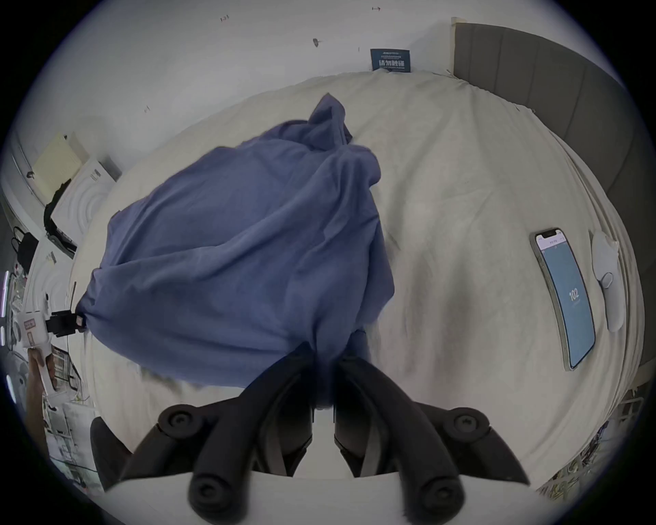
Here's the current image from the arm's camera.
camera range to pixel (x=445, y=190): 0.160 meters.
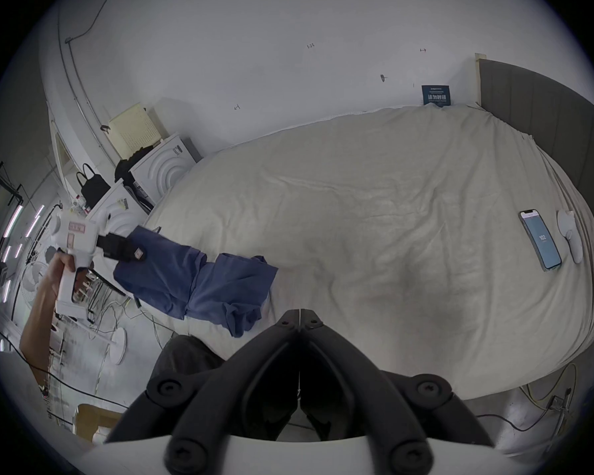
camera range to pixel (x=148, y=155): 1.033 meters.
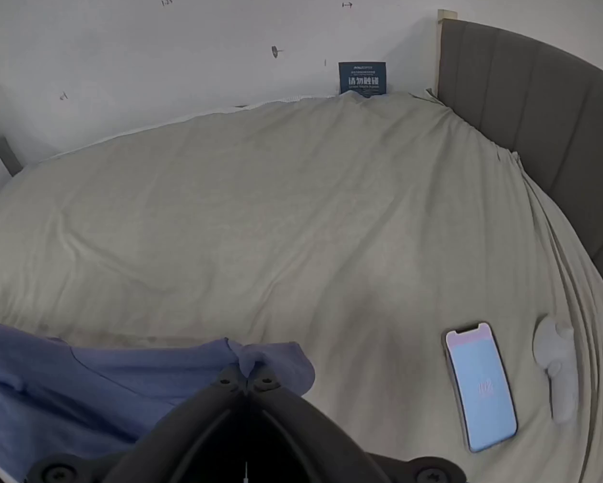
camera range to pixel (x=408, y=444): 0.212 meters.
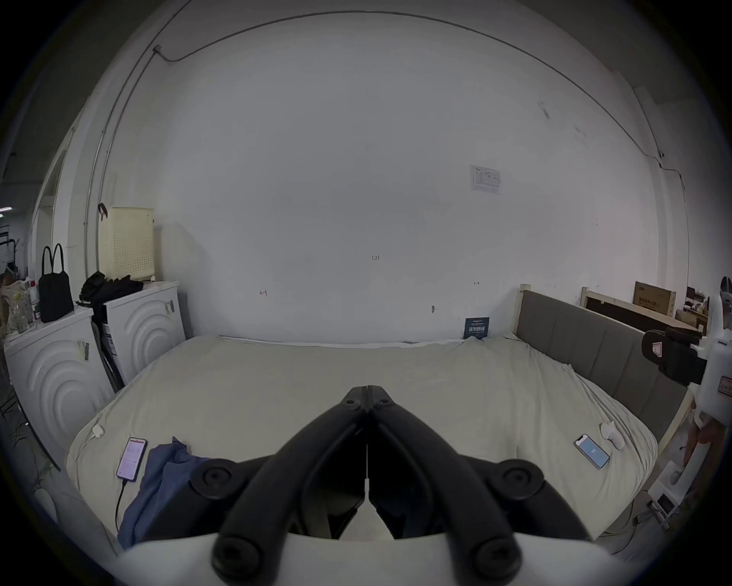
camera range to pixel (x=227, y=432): 0.457 meters.
